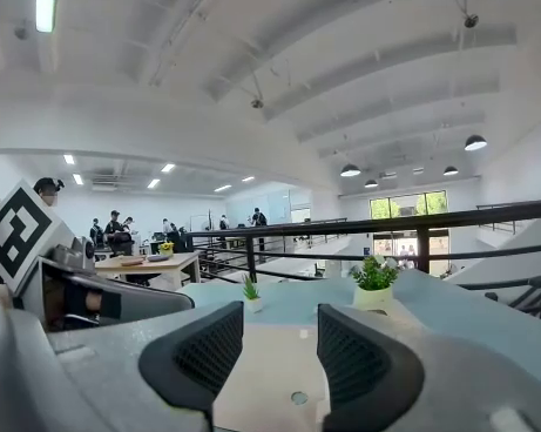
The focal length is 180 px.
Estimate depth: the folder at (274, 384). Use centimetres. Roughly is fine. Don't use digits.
Twenty-five centimetres.
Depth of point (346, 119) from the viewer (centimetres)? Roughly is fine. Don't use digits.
Four hundred twenty-six centimetres.
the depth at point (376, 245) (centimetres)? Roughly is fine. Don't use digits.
Seven hundred ten centimetres.
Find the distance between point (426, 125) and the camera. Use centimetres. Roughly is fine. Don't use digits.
Three hundred seventy-nine centimetres.
